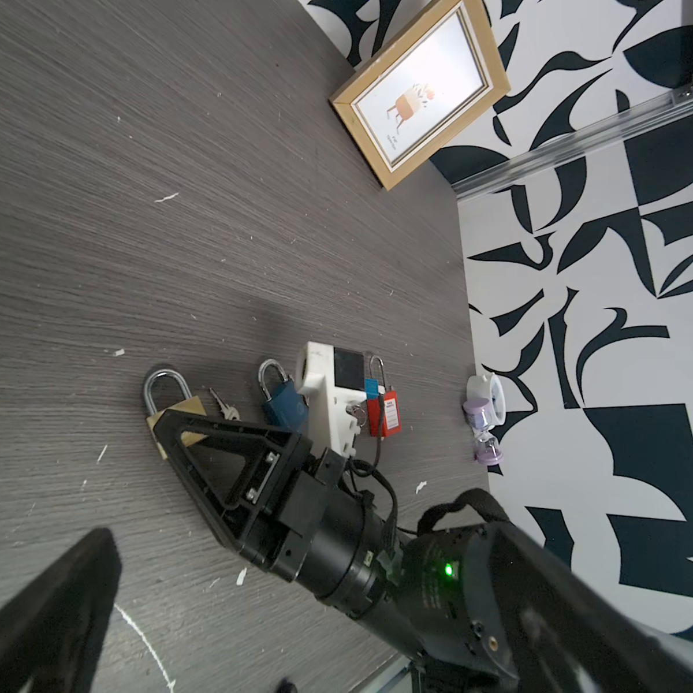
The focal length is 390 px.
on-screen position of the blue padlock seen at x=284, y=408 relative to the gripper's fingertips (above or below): Above
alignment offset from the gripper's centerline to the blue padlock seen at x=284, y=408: Left: 0.4 inches and down: 4.5 inches
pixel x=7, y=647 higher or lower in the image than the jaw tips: Lower
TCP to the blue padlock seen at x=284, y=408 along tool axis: 8.2 inches
